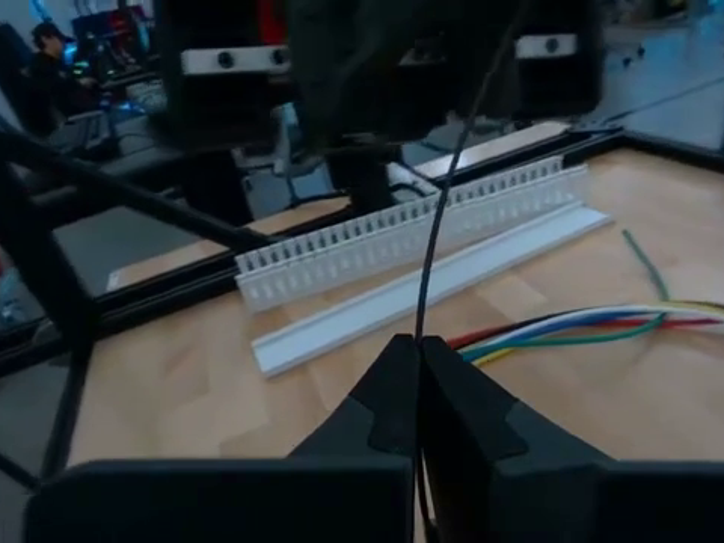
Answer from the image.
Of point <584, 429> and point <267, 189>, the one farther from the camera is point <267, 189>.
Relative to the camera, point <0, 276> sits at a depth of 2.558 m.
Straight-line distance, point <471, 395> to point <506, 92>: 0.172 m.
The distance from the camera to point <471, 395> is 0.075 m.
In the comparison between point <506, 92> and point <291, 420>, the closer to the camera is point <506, 92>.
